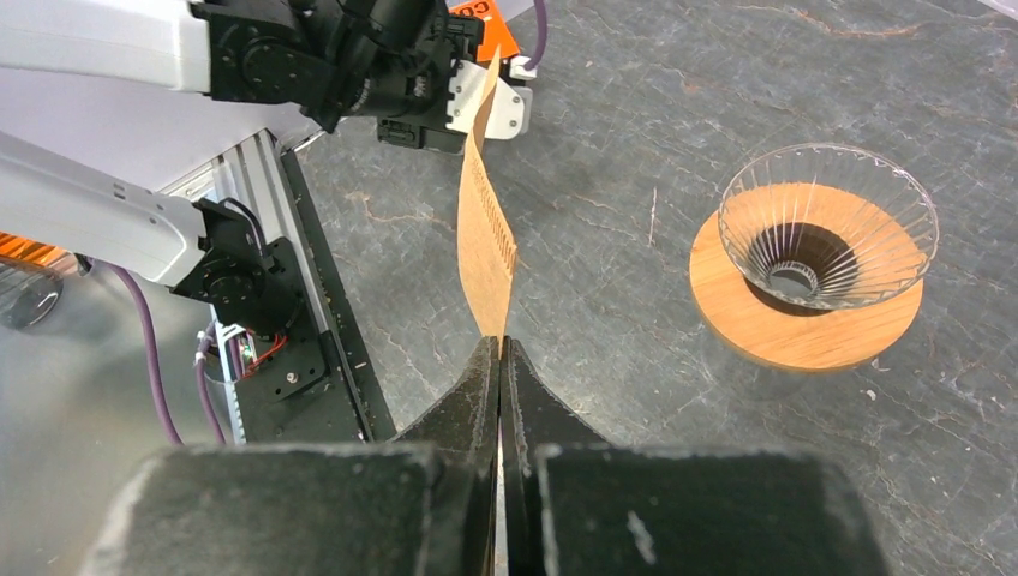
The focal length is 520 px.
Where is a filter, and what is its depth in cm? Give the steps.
Pixel: (825, 215)
Opposite edges: (828, 144), (828, 309)
Apparent size = 309 - 144 = 165 px
Physical size ~ 8.9 cm
Distance from the camera = focal length * physical size / apparent size = 520 * 8.9 / 165 = 28.0 cm
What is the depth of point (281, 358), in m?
0.53
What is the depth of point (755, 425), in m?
0.40
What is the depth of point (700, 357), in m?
0.43
